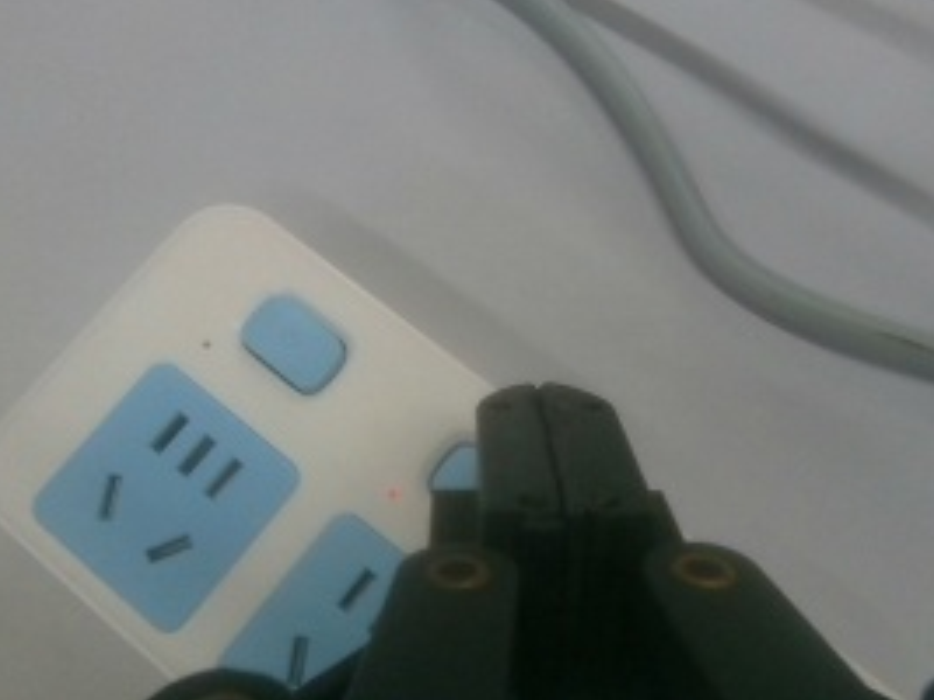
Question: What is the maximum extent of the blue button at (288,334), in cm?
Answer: Probably 1.8cm.

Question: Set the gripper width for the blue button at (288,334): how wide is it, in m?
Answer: Around 0.012m across.

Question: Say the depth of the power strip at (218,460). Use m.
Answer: Maybe 0.128m.

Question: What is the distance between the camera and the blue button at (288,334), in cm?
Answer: Approximately 13.2cm.

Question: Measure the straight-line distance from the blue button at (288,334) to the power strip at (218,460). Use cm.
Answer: I'd say 2.5cm.

